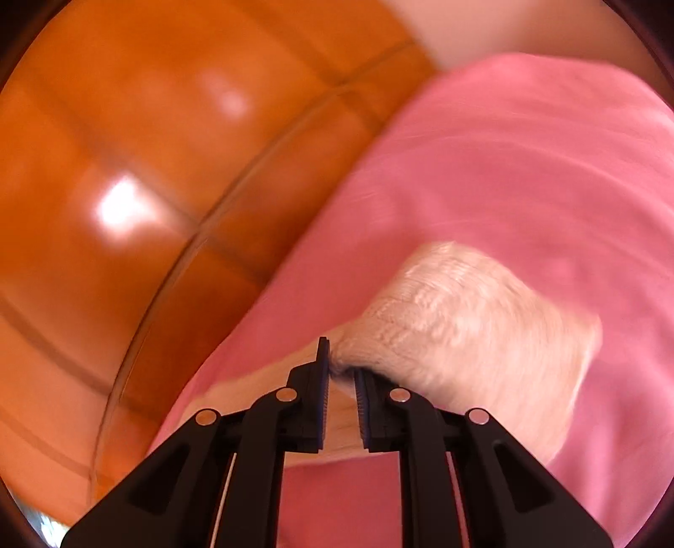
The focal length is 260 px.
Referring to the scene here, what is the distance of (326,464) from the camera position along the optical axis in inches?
6.37

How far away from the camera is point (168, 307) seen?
1.292 feet

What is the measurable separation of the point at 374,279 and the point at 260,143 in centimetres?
34.3

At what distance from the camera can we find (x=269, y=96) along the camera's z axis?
389 mm

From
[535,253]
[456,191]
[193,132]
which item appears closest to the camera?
[535,253]

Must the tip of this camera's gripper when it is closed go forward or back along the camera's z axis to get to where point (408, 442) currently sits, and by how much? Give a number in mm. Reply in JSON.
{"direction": "back", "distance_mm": 74}

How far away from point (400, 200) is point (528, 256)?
165mm

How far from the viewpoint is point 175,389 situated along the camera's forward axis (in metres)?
0.418

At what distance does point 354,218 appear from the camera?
0.332m

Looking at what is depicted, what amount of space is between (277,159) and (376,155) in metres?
0.178

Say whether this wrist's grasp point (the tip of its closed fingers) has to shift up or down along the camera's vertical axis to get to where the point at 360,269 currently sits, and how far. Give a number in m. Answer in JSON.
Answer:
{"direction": "up", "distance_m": 0.049}

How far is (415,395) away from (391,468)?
0.345ft

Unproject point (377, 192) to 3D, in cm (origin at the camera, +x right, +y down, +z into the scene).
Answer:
(5.6, -11.8, 32.8)

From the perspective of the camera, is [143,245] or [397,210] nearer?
[397,210]

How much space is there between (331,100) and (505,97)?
343 mm

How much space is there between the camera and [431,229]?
0.747 ft

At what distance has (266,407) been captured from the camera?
67mm

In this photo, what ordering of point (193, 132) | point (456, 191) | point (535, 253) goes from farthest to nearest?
point (193, 132) > point (456, 191) > point (535, 253)

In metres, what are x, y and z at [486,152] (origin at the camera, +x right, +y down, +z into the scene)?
(0.163, -0.140, 0.221)

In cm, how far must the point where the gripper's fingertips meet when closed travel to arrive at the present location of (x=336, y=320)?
11.5

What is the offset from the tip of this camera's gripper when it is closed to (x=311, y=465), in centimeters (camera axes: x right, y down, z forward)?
(-2.0, 10.9, 3.9)

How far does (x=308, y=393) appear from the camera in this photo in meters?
0.078

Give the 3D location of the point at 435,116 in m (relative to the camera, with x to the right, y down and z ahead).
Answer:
(0.161, -0.265, 0.335)

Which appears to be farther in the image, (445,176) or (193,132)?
(193,132)

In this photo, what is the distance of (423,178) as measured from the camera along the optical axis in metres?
0.275

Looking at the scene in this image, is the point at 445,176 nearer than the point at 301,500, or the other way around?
the point at 301,500
